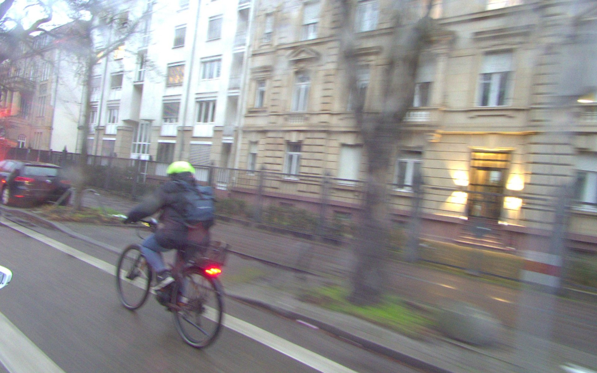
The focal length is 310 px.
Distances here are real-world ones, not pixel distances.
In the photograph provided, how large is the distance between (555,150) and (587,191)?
183 centimetres

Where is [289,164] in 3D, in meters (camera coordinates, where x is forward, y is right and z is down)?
(17.78, -0.58, -1.67)

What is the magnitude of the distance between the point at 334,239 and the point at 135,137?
24.0m

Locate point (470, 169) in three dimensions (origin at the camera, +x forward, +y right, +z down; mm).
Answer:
(14213, 7895, -1147)

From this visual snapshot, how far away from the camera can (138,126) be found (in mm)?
25939

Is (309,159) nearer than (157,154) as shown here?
Yes

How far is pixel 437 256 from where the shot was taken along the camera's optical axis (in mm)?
9189

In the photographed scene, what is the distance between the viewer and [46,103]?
3478 centimetres

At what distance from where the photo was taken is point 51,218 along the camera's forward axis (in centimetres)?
807

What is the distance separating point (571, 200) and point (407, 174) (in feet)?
25.4

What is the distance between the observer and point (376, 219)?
4244 millimetres

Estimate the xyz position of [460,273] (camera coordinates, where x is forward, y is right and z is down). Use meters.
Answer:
(7.46, 3.92, 1.83)

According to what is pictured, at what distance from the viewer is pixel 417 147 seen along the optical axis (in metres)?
13.9

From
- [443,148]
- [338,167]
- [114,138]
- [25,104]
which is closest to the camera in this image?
[443,148]

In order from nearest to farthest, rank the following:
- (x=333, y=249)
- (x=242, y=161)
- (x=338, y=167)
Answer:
(x=333, y=249) → (x=338, y=167) → (x=242, y=161)

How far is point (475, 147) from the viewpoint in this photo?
1260 centimetres

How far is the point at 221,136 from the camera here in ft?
66.2

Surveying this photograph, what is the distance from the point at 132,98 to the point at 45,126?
17551mm

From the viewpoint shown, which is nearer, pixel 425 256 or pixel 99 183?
pixel 425 256

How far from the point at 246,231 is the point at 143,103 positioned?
64.5 ft

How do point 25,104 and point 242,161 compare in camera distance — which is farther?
point 25,104

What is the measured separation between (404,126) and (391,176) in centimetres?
79

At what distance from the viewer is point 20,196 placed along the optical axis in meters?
9.74
